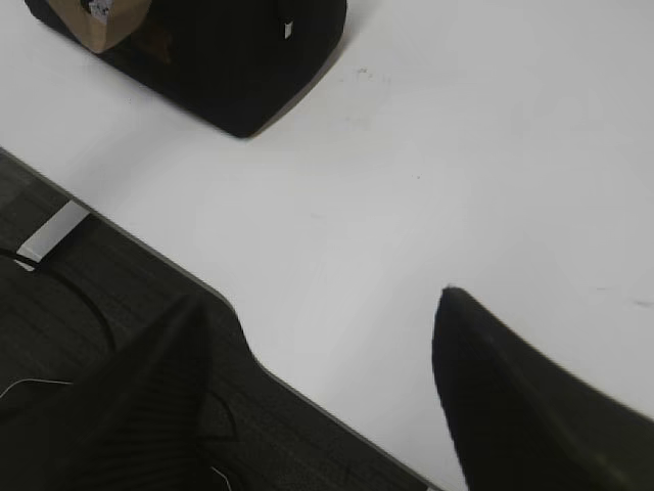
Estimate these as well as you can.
Is the gap between the fingertips and the black bag located at (230, 60) smaller than 500 mm? Answer: yes
